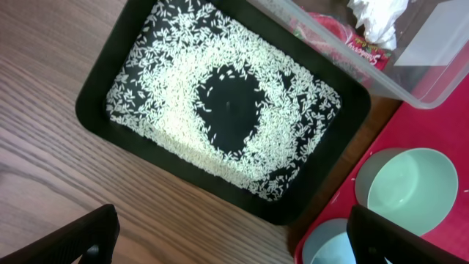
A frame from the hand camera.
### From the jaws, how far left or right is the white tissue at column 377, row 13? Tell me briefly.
That's 15.0 cm right.

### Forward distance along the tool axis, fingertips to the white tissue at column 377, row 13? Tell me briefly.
About 20.8 cm, forward only.

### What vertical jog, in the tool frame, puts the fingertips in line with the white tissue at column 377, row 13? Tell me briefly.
7.6 cm up relative to the gripper axis.

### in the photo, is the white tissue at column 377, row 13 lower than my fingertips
No.

